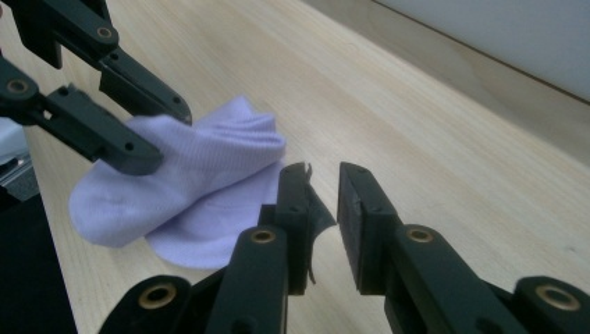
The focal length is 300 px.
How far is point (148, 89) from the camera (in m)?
0.13
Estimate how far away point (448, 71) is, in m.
0.18
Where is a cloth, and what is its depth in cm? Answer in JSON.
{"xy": [217, 150], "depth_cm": 13.8}
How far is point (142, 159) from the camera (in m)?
0.11
